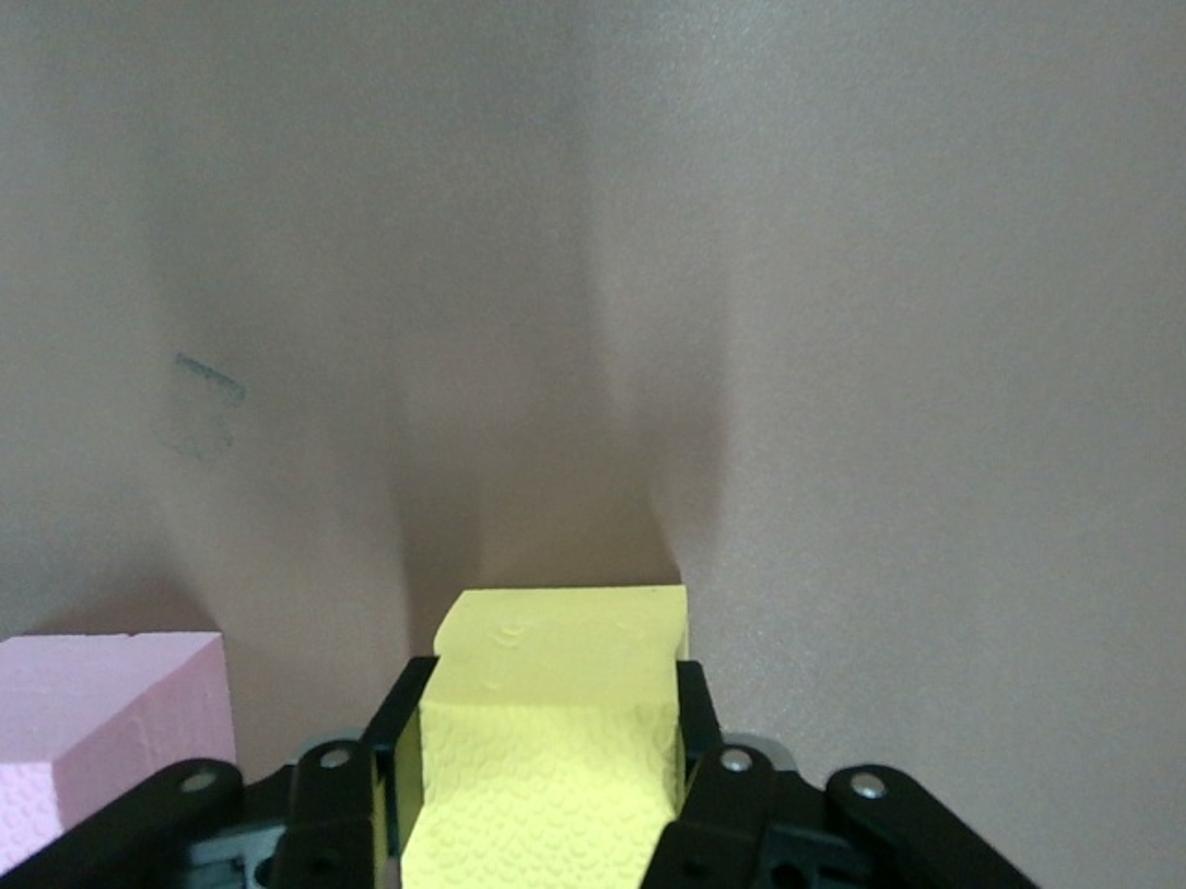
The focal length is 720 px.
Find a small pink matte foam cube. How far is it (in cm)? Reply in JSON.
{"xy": [100, 712], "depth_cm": 15.8}
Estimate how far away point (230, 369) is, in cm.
18.6
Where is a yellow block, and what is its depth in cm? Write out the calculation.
Position in the image: (549, 704)
Endpoints: (423, 737), (677, 737)
Apparent size = 677 - 423 = 254 px
Real size ≈ 4.7 cm
Depth = focal length × real size / apparent size = 720 × 4.7 / 254 = 13.3 cm
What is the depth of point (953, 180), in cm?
17.4
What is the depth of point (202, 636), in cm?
19.4
